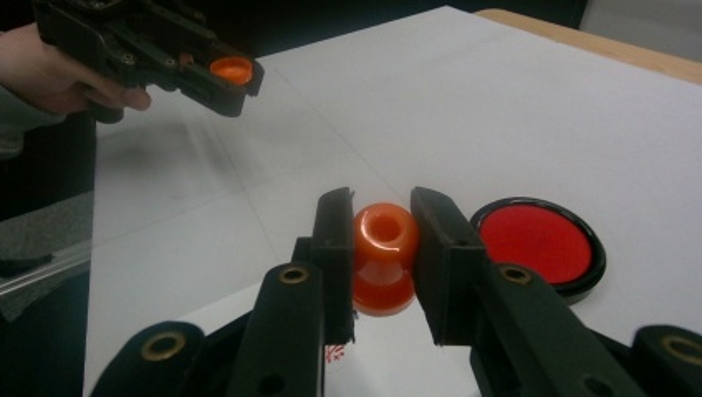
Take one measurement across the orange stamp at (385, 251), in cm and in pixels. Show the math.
Actual size ≈ 3.0 cm
Endpoints: (384, 315), (387, 203)
Size in pixels = √((387 - 384)² + (315 - 203)²) = 112 px
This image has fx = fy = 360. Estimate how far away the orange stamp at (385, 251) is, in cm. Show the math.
Distance = focal length · actual size / size in pixels = 360 · 3.0 / 112 = 9.6 cm
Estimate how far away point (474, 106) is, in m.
0.327
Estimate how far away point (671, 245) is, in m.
0.199
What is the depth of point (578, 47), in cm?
43.3
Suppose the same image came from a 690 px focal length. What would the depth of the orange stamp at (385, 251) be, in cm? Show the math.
Distance = focal length · actual size / size in pixels = 690 · 3.0 / 112 = 18.5 cm
